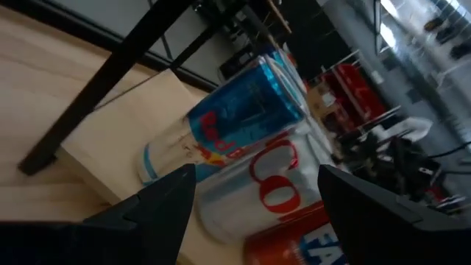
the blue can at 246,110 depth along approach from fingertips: 0.051 meters
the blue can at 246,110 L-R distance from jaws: 0.004 meters left
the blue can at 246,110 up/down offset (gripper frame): 0.018 meters up
